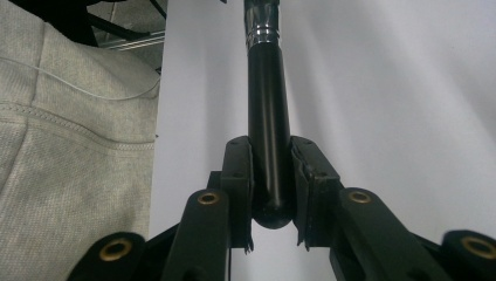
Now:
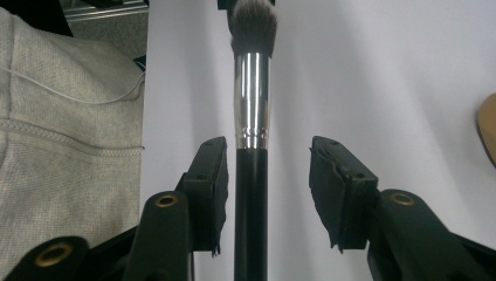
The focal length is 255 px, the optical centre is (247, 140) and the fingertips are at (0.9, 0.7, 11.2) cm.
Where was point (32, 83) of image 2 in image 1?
[57, 81]
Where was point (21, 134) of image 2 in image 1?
[41, 120]
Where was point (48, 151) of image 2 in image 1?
[65, 139]
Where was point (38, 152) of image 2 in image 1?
[55, 139]
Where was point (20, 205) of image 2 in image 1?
[35, 187]
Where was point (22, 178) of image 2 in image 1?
[39, 161]
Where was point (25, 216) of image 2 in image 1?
[38, 198]
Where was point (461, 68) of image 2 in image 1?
out of view
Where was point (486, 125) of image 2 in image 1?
out of view
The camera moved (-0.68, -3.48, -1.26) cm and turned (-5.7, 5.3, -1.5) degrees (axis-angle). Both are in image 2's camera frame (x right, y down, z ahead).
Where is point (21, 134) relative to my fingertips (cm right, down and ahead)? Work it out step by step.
In image 1: (41, 120)
Lens distortion: small
With the camera's turn undone = (41, 120) rotated by (5.7, -5.3, 1.5) degrees = (-4, 85)
Parallax in y = 85 - 134 = -49 px
Pixels from centre = 85 - 140 = -55 px
Depth = (focal length · move down - pixels from centre · move ahead) / parallax = (255 · (-3.48) - (-55) · (-1.26)) / (-49) = (-887.4 - 69.3) / (-49) = -956.7 / (-49) = 19.5 cm
Right of the camera ≈ -17.5 cm
Down from the camera ≈ -0.5 cm
From the fingertips = (right, down, depth) - fingertips = (-17.5, -0.5, 19.5) - (0.9, 0.7, 11.2) = (-18.4, -1.2, 8.3) cm
If I closed now, would that point be between the fingertips? no
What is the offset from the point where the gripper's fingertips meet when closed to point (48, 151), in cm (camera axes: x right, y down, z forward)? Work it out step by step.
In image 1: (65, 139)
Lens distortion: small
With the camera's turn undone = (65, 139) rotated by (5.7, -5.3, 1.5) degrees = (26, 107)
Parallax in y = 107 - 151 = -44 px
Pixels from centre = 107 - 140 = -33 px
Depth = (focal length · move down - pixels from centre · move ahead) / parallax = (255 · (-3.48) - (-33) · (-1.26)) / (-44) = (-887.4 - 41.58) / (-44) = -928.98 / (-44) = 21.1 cm
Right of the camera ≈ -16.7 cm
Down from the camera ≈ 0.9 cm
From the fingertips = (right, down, depth) - fingertips = (-16.7, 0.9, 21.1) - (0.9, 0.7, 11.2) = (-17.6, 0.2, 9.9) cm
If I closed now, would that point be between the fingertips? no
